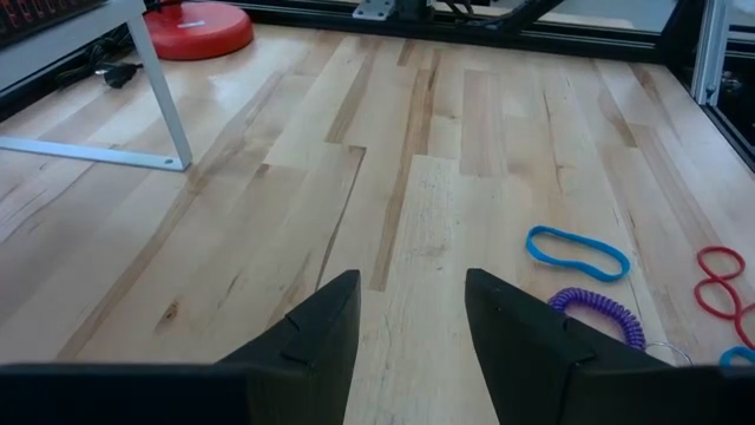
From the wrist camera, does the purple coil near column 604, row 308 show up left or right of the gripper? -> right
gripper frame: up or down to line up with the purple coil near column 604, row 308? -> down
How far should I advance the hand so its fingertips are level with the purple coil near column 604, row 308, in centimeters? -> 11.3cm
